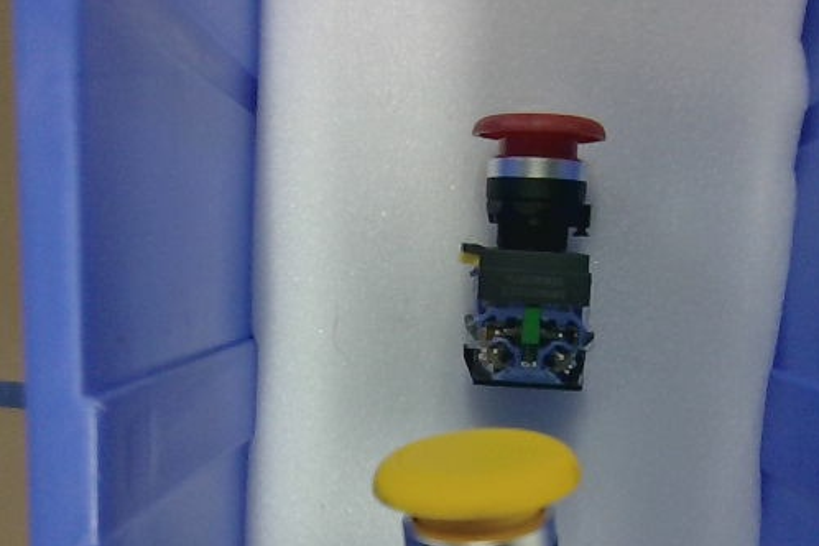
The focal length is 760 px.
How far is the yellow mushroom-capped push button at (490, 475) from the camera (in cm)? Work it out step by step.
Physical size ~ 3.8 cm
Edge pixels: (378, 472), (580, 479)
Size in the image = sqrt((580 - 378)**2 + (479 - 472)**2) = 202 px
Distance = focal length * physical size / size in the image = 760 * 3.8 / 202 = 14.3 cm
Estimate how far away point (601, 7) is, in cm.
23.8
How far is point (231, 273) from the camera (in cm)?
22.8
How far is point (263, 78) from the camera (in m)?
0.240
